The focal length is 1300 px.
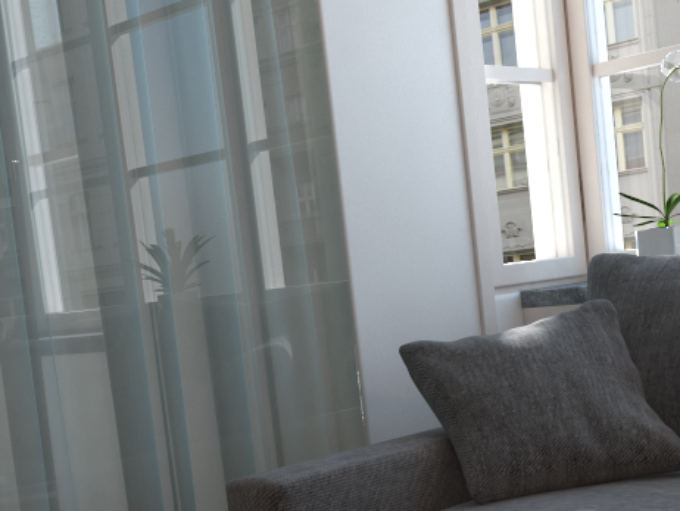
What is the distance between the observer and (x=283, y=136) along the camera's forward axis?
285 cm

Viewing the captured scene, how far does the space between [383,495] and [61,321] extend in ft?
2.23

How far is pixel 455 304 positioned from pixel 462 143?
0.40 m

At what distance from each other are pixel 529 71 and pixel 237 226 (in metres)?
1.15

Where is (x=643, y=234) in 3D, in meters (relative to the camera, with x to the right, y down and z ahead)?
(0.75, -0.05, 3.23)

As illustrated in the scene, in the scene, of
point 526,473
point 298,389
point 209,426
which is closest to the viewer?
point 526,473

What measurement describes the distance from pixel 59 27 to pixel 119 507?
89cm

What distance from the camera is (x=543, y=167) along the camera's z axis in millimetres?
39389

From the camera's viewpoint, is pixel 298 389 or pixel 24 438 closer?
pixel 24 438

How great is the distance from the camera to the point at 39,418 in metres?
2.35

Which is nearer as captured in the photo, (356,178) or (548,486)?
(548,486)

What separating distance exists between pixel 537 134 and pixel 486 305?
36.7m

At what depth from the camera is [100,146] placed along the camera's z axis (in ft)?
8.25

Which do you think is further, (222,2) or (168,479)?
(222,2)

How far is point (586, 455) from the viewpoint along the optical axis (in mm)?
2479

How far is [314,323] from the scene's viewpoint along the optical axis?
2867 millimetres

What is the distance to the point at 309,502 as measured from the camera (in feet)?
7.58

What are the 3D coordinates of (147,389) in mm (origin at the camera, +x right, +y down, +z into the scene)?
(-374, 260, 2529)

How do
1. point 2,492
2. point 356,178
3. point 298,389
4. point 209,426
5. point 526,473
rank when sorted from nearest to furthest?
point 2,492 → point 526,473 → point 209,426 → point 298,389 → point 356,178

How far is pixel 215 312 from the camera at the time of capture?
8.76 ft

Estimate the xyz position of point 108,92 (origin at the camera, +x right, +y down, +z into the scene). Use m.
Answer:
(-0.44, -0.30, 2.54)

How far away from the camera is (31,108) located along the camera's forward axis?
241 cm

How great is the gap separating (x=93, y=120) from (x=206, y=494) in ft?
2.49
